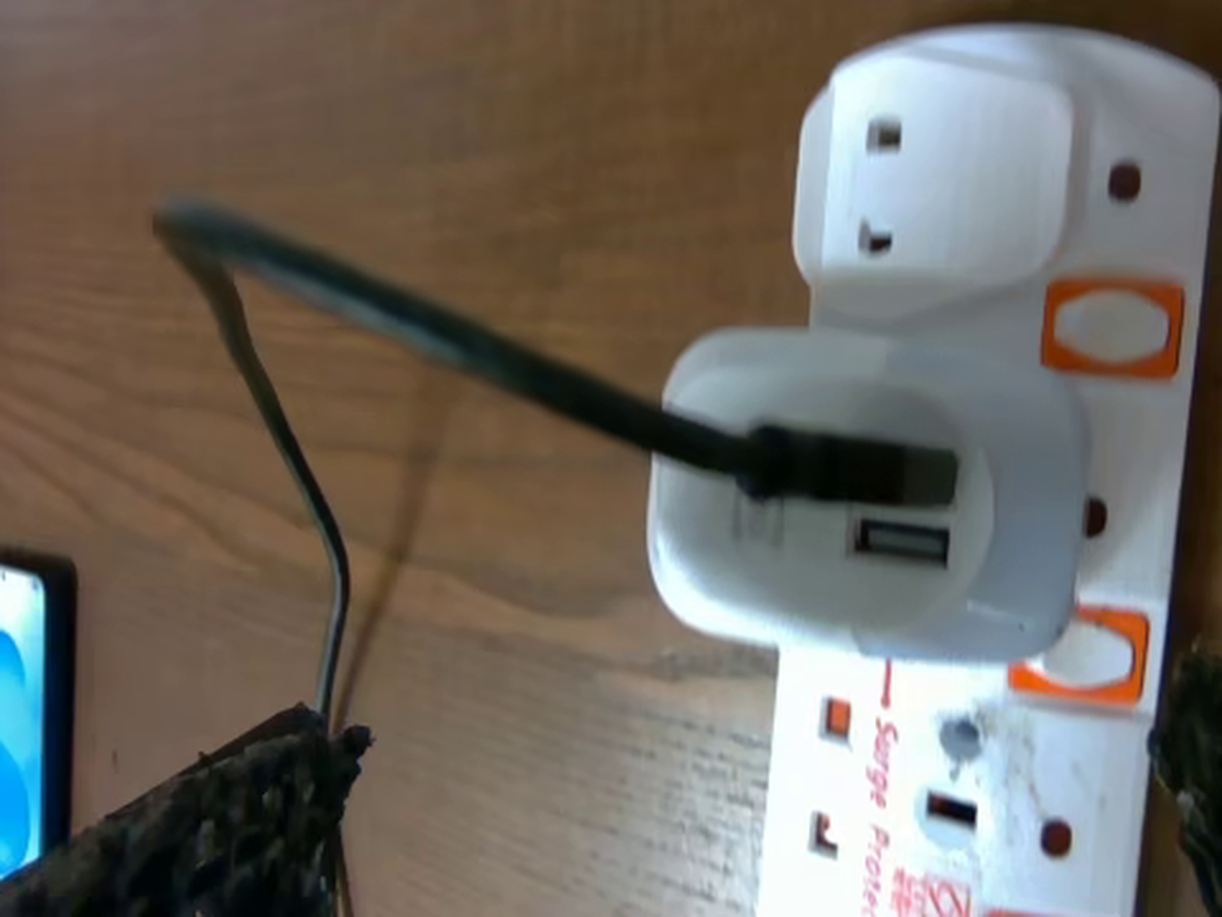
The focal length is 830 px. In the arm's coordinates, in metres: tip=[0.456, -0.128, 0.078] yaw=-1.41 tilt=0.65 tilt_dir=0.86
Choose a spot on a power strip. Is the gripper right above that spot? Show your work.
Power strip: at (1009, 166)
Going straight down, the gripper lands at: (866, 662)
Offset right in the picture: about 0.026 m
Offset up in the picture: about 0.085 m
Picture right, in the arm's axes = (cos(yaw), sin(yaw)) = (cos(-1.41), sin(-1.41)) = (0.160, -0.987)
Picture up, in the arm's axes = (-sin(yaw), cos(yaw)) = (0.987, 0.160)
Move = offset right * picture right + offset up * picture up = 0.026 * (0.160, -0.987) + 0.085 * (0.987, 0.160) = (0.088, -0.012) m
Goal = tip + move = (0.456, -0.128) + (0.088, -0.012) = (0.544, -0.140) m
Length of the move = sqrt(0.088^2 + (-0.012)^2) = 0.089 m
Lined up (within 0.02 m)? 0.089 >= 0.02, so no
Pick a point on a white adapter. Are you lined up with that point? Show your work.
White adapter: at (879, 582)
Going straight down, the gripper lands at: (866, 662)
Offset right in the picture: about 0.011 m
Offset up in the picture: about 0.018 m
Picture right, in the arm's axes = (cos(yaw), sin(yaw)) = (cos(-1.41), sin(-1.41)) = (0.160, -0.987)
Picture up, in the arm's axes = (-sin(yaw), cos(yaw)) = (0.987, 0.160)
Move = offset right * picture right + offset up * picture up = 0.011 * (0.160, -0.987) + 0.018 * (0.987, 0.160) = (0.020, -0.008) m
Goal = tip + move = (0.456, -0.128) + (0.020, -0.008) = (0.476, -0.136) m
Length of the move = sqrt(0.020^2 + (-0.008)^2) = 0.022 m
Lined up (within 0.02 m)? 0.022 >= 0.02, so no
